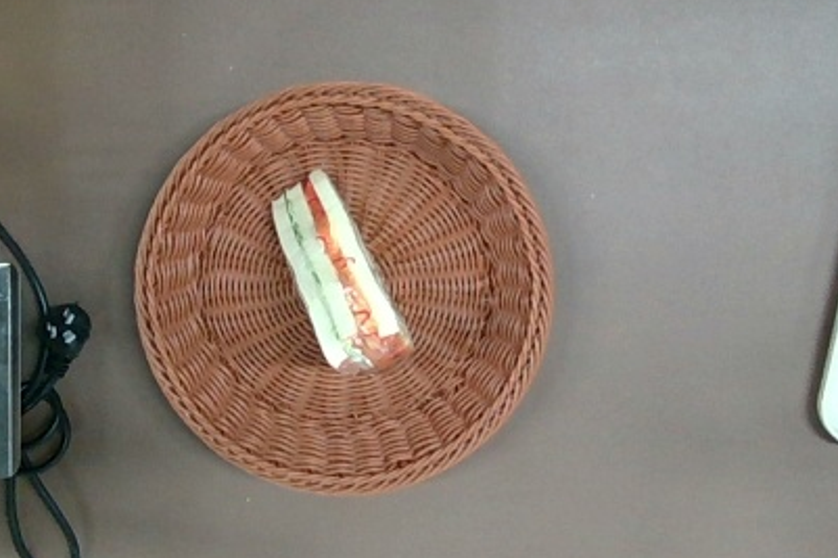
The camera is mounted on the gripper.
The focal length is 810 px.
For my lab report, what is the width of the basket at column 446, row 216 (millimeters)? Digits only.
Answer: 290
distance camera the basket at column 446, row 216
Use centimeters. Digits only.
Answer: 59.8
